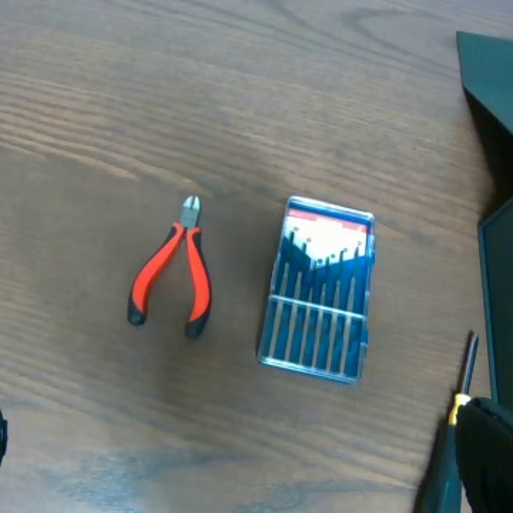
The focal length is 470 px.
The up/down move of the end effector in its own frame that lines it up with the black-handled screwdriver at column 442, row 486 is 18.4cm down.
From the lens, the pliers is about 34.8cm away.
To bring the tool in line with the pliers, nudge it left.
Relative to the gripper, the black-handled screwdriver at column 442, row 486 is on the right.
